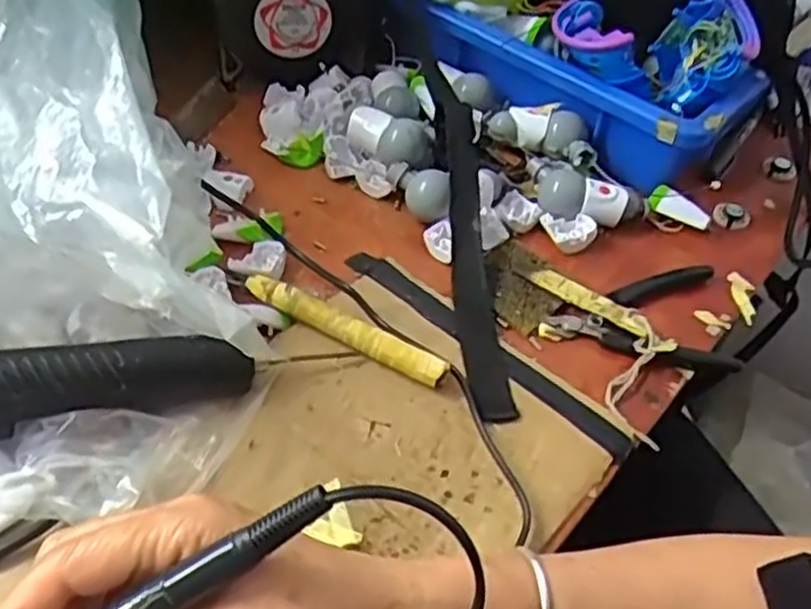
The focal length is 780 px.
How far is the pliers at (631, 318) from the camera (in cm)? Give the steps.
Edges: (531, 274), (732, 372)
Actual size across the view ≈ 14.3 cm
Size in pixels = √((732 − 531)² + (372 − 274)²) = 224 px
Distance from the camera = focal length × actual size / size in pixels = 780 × 14.3 / 224 = 49.8 cm
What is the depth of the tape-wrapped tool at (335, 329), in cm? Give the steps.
Edges: (246, 278), (443, 377)
Actual size across the view ≈ 12.9 cm
Size in pixels = √((443 − 246)² + (377 − 278)²) = 220 px
Distance from the camera = focal length × actual size / size in pixels = 780 × 12.9 / 220 = 45.7 cm
